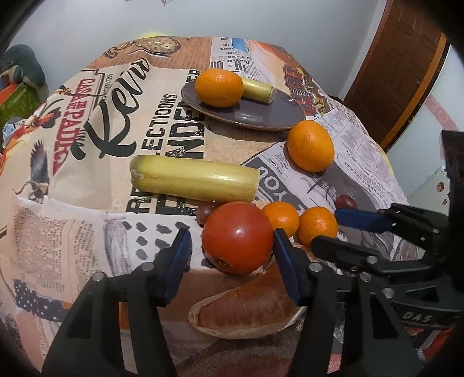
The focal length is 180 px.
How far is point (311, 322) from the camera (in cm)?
4.4
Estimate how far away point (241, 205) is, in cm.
11.3
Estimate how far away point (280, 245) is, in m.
0.10
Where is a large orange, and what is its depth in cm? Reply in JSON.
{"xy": [310, 144], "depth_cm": 17.2}
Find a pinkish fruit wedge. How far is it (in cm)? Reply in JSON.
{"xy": [246, 307], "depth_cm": 9.3}
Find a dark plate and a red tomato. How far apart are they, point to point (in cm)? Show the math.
Dark plate: pixel (261, 115), depth ≈ 24.7 cm
Red tomato: pixel (236, 235), depth ≈ 9.9 cm
Gap in the image plane ≈ 13.8 cm
Depth gap = 24.7 − 9.9 = 14.8 cm
Distance = √(gap in the image plane² + depth gap²) = √(13.8² + 14.8²) = 20.2 cm
